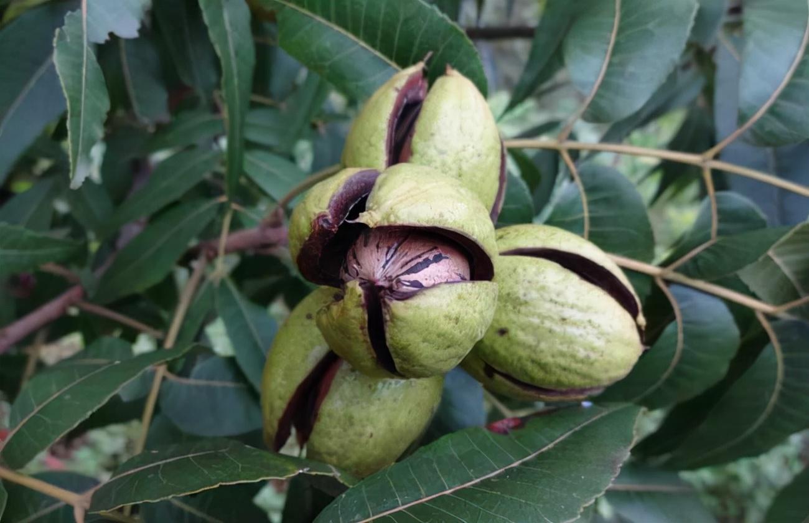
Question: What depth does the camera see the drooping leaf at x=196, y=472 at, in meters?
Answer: 0.154

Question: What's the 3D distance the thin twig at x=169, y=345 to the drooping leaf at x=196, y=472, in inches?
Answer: 2.5

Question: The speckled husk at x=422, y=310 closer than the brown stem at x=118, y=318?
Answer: Yes

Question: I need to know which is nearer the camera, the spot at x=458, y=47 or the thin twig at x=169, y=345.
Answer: spot at x=458, y=47

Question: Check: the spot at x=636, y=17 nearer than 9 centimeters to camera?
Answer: No

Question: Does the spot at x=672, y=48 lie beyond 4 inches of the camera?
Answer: Yes

